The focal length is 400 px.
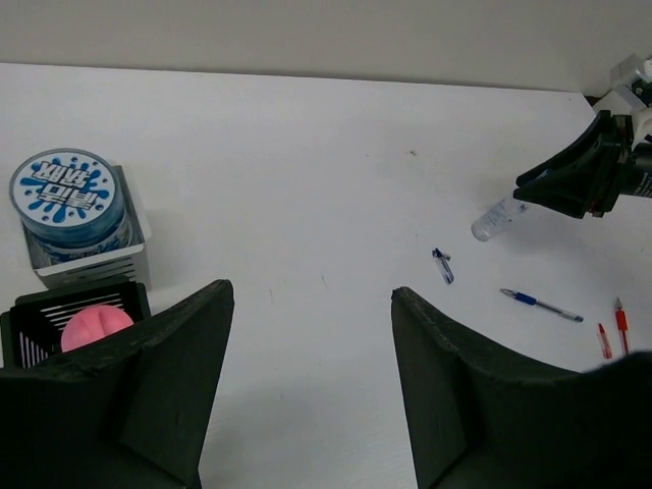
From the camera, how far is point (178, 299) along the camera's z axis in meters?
0.395

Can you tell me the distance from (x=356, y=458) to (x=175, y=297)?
236 mm

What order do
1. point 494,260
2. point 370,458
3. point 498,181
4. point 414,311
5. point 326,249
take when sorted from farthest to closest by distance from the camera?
point 498,181 > point 494,260 > point 326,249 > point 370,458 > point 414,311

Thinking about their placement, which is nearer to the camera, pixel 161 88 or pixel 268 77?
pixel 161 88

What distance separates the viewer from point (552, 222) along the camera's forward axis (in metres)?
0.640

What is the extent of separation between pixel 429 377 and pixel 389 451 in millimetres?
351

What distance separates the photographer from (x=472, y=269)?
0.539m

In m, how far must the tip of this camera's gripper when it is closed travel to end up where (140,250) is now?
0.200

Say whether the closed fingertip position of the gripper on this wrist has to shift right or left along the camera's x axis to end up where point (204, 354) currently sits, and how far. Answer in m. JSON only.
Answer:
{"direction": "left", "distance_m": 0.030}

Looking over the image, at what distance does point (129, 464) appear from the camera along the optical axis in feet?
0.251

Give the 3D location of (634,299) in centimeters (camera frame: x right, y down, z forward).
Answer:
(48.8, 8.1, 62.6)

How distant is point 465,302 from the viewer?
51.2 centimetres

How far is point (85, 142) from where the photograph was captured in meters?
0.433

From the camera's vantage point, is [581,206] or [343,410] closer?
[343,410]

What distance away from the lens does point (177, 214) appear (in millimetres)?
433

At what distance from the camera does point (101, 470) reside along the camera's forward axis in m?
0.070

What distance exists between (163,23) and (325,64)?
230 mm

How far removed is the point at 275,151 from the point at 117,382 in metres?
0.470

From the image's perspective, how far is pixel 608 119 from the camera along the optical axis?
0.423 m

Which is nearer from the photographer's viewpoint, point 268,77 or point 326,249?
point 326,249

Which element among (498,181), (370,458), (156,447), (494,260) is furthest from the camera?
(498,181)

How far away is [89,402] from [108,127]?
1.539 feet

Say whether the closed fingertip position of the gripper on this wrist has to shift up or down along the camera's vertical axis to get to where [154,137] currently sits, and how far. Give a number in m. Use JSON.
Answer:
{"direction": "up", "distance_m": 0.146}

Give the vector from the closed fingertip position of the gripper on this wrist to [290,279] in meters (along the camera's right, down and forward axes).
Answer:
(-0.033, 0.018, 0.295)

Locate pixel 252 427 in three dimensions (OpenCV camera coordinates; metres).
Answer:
(-0.068, 0.165, 0.367)

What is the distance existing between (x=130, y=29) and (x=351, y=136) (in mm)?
301

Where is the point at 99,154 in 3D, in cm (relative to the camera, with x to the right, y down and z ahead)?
(-24.7, -10.2, 43.2)
